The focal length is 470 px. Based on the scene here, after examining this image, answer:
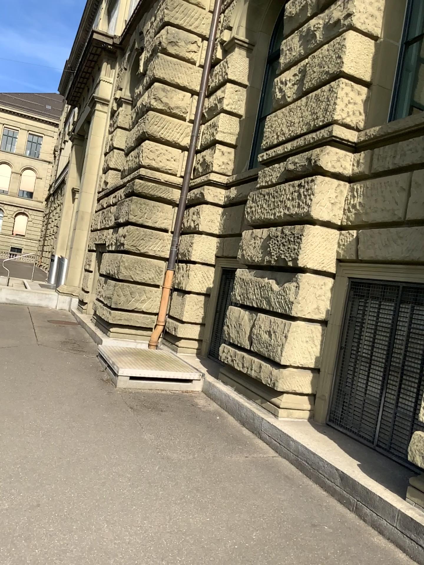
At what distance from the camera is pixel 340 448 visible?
14.0 ft

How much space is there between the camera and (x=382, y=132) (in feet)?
14.8

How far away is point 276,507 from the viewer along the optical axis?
11.0 feet

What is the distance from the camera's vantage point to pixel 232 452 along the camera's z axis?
411 centimetres

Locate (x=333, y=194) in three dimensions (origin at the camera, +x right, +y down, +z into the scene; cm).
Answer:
(129, -86, 495)

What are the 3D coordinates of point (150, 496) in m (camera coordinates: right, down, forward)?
(-0.41, 1.49, 3.18)

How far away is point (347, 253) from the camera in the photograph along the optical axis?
4.75 m

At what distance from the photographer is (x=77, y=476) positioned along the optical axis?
3285 mm

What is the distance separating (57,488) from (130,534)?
2.18 feet

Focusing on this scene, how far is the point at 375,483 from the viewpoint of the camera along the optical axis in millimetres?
3574

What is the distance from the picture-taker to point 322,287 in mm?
4914

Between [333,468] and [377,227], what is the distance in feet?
7.14

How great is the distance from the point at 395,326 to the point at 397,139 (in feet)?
5.74

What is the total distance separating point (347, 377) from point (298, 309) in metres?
0.87

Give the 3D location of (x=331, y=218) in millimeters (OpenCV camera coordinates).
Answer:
(1255, -605, 4918)

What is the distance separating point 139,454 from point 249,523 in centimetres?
110

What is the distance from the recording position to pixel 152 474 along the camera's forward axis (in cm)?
349
